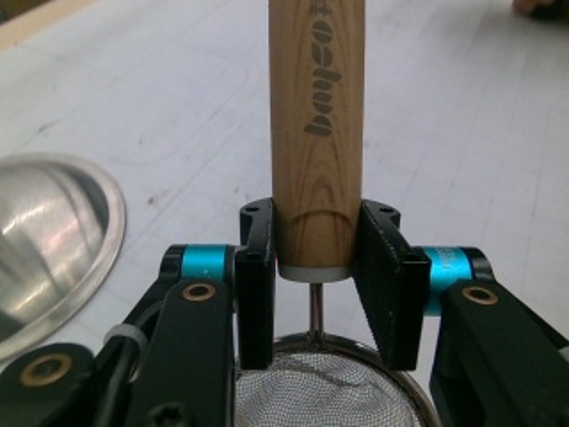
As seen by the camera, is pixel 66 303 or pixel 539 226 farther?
pixel 539 226

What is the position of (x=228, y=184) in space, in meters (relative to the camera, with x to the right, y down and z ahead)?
(-0.036, -0.019, 0.248)

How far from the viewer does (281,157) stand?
0.327 ft

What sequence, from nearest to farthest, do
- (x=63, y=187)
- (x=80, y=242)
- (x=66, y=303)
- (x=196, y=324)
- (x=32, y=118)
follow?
(x=196, y=324) → (x=66, y=303) → (x=80, y=242) → (x=63, y=187) → (x=32, y=118)

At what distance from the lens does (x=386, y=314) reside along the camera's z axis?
83 mm

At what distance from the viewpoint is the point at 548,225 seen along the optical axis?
0.23 meters

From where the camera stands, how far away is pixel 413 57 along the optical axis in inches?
13.57

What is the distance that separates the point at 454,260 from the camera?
8.1cm

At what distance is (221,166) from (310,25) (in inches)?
6.92

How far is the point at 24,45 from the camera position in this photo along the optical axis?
36.1cm

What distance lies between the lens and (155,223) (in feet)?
0.75

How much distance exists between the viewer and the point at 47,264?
206 millimetres

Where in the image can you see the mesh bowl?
(320, 388)

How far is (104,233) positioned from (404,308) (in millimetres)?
190

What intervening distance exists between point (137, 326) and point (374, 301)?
5.2 centimetres

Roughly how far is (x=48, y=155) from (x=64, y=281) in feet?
0.35

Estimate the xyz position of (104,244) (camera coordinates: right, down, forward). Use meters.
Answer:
(-0.101, 0.017, 0.215)

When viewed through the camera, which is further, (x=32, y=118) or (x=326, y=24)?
(x=32, y=118)
